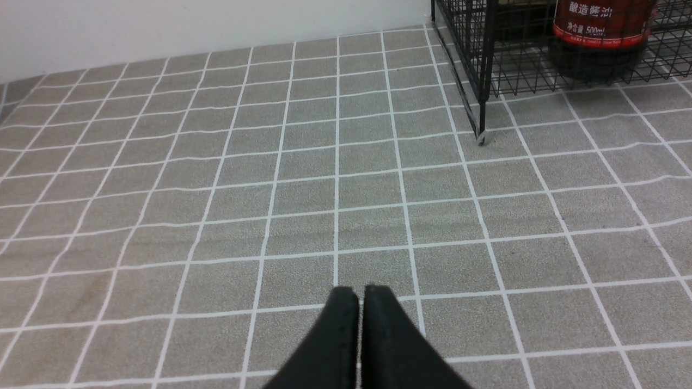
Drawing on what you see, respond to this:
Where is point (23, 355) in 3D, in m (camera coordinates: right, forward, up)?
(-0.184, 0.281, -0.092)

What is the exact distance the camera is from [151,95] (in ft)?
1.641

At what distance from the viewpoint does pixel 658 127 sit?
0.370 metres

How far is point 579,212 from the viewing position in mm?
315

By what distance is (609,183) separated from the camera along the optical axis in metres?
0.332

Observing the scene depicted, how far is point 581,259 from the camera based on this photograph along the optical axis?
0.944 feet

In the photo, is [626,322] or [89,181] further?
[89,181]

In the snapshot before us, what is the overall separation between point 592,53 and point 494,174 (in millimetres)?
104

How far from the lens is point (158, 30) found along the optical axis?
0.550 m

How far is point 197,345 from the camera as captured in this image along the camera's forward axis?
0.899 feet

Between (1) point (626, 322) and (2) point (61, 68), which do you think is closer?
(1) point (626, 322)

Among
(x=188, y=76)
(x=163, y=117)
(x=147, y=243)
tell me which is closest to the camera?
(x=147, y=243)

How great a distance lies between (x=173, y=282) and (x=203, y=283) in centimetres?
2.0

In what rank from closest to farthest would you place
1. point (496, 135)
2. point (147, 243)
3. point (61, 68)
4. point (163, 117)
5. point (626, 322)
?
point (626, 322) < point (147, 243) < point (496, 135) < point (163, 117) < point (61, 68)

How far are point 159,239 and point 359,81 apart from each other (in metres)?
0.239

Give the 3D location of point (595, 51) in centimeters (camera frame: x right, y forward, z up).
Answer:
(16.9, 33.6, 9.7)

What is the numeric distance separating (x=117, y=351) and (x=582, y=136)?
0.347 m

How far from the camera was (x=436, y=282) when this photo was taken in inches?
11.31

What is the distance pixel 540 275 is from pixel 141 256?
0.254 meters

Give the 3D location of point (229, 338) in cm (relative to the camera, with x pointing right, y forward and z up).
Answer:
(-6.5, 27.5, -8.0)

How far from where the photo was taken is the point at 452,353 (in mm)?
253

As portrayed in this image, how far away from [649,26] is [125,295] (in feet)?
1.257

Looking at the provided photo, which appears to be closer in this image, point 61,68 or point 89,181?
point 89,181
